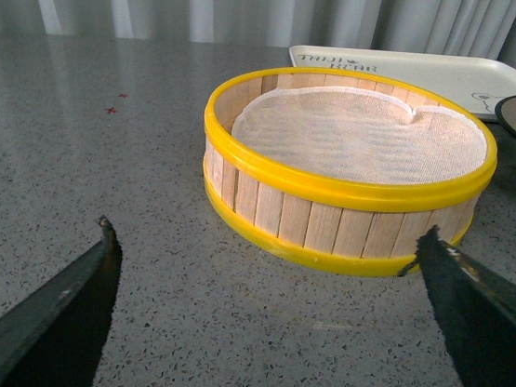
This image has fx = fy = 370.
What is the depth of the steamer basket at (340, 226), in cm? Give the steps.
Actual size ~ 17.6 cm
Edge pixels: (207, 147), (478, 195)
Size in the image = sqrt((478 - 207)**2 + (195 - 147)**2) = 275 px
Distance from the camera = focal length * actual size / size in the image = 370 * 17.6 / 275 = 23.7 cm
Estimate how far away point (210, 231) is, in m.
0.262
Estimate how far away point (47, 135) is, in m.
0.372
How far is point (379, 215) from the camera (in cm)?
20.9
